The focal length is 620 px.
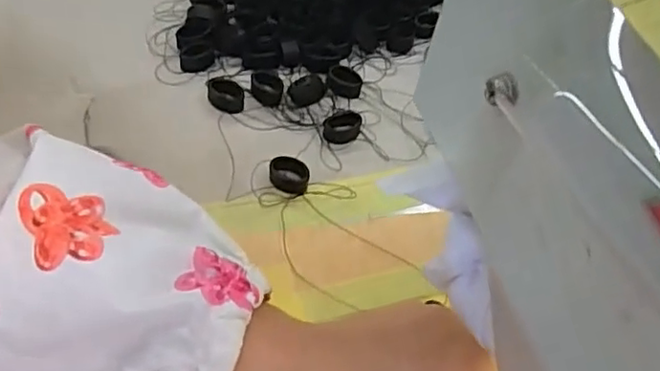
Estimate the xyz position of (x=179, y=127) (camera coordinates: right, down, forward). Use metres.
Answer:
(-0.077, -0.030, 0.319)

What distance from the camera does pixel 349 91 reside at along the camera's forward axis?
34.9cm

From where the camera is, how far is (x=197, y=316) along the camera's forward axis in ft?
0.648

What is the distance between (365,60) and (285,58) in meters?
0.050

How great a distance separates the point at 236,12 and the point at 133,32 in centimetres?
6.1

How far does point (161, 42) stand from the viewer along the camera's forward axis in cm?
35.5

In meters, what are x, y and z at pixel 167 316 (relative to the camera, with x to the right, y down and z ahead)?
(-0.051, 0.041, 0.195)

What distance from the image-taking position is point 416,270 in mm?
288

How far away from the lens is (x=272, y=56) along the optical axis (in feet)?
1.165

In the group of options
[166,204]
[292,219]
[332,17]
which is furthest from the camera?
[332,17]

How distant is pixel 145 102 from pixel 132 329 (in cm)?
16.5

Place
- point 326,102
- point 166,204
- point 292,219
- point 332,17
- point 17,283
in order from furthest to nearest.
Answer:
point 332,17, point 326,102, point 292,219, point 166,204, point 17,283

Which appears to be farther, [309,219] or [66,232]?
[309,219]

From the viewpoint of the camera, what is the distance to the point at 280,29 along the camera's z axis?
0.363m

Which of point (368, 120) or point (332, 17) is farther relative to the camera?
point (332, 17)

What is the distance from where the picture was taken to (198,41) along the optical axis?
0.354m

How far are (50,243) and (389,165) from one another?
18.1 cm

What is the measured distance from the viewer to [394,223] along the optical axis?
0.984ft

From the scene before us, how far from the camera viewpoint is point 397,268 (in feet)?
0.941

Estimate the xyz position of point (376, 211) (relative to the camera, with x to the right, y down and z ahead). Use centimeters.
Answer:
(2.3, 1.3, 30.4)

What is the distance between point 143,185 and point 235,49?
15.6cm

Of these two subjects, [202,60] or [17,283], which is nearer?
[17,283]

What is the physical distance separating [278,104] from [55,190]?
0.511ft
